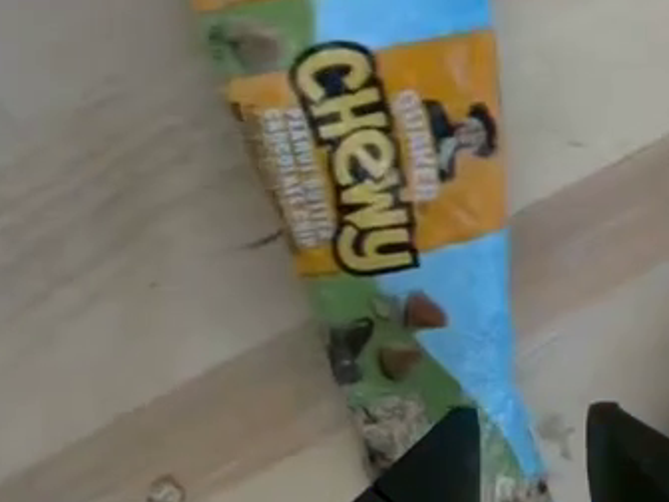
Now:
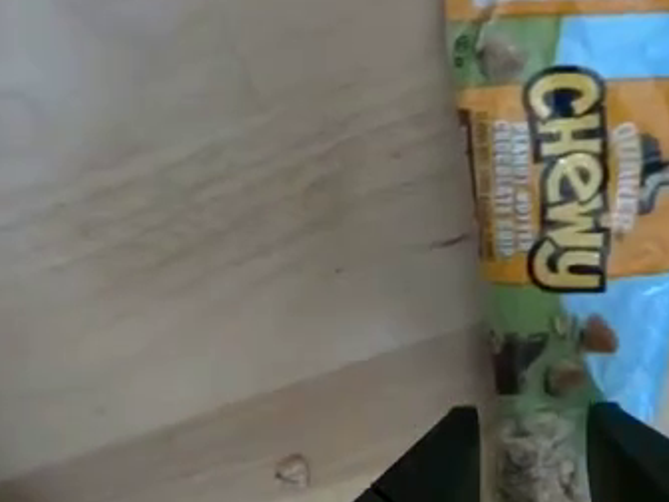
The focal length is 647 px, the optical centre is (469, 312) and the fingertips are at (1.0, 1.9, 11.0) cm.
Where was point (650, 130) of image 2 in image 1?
[431, 95]
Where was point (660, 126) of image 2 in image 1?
[440, 89]
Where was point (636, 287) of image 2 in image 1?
[453, 257]
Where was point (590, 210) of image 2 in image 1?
[387, 186]
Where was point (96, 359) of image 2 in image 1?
out of view
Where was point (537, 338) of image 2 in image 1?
[361, 324]
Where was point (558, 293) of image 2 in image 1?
[371, 276]
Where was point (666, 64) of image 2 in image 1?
[432, 25]
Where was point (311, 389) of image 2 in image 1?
[159, 410]
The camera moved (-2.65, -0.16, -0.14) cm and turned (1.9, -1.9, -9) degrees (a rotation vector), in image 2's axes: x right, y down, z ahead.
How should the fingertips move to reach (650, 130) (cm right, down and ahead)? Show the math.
In image 1: (431, 95)
Lens distortion: small
With the camera's turn undone = (431, 95) rotated by (-1.9, 1.9, 9) degrees = (485, 117)
Shift in x = 485 − 650 = -165 px
Pixels from centre = 485 − 469 = 16 px
Depth = (focal length × move right − pixels from centre × move ahead) ÷ shift = (647 × (-2.65) − 16 × (-0.14)) ÷ (-165) = (-1714.55 − (-2.24)) ÷ (-165) = -1712.31 ÷ (-165) = 10.4 cm
Right of the camera = (x − centre x) × depth ÷ focal length = (650 − 469) × 10.4 ÷ 647 = 2.9 cm
Down from the camera = (y − centre y) × depth ÷ focal length = (130 − 312) × 10.4 ÷ 647 = -2.9 cm
Offset = (right, down, depth) − fingertips = (2.9, -2.9, 10.4) − (1.0, 1.9, 11.0) = (1.9, -4.8, -0.6) cm
Would closing now pinch that exact spot? no
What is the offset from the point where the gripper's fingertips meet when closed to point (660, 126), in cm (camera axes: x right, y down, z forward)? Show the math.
In image 1: (440, 89)
Lens distortion: small
With the camera's turn undone = (440, 89) rotated by (-1.9, 1.9, 9) degrees = (495, 113)
Shift in x = 495 − 660 = -165 px
Pixels from centre = 495 − 469 = 26 px
Depth = (focal length × move right − pixels from centre × move ahead) ÷ shift = (647 × (-2.65) − 26 × (-0.14)) ÷ (-165) = (-1714.55 − (-3.64)) ÷ (-165) = -1710.91 ÷ (-165) = 10.4 cm
Right of the camera = (x − centre x) × depth ÷ focal length = (660 − 469) × 10.4 ÷ 647 = 3.1 cm
Down from the camera = (y − centre y) × depth ÷ focal length = (126 − 312) × 10.4 ÷ 647 = -3.0 cm
Offset = (right, down, depth) − fingertips = (3.1, -3.0, 10.4) − (1.0, 1.9, 11.0) = (2.1, -4.9, -0.6) cm
Would closing now pinch that exact spot? no
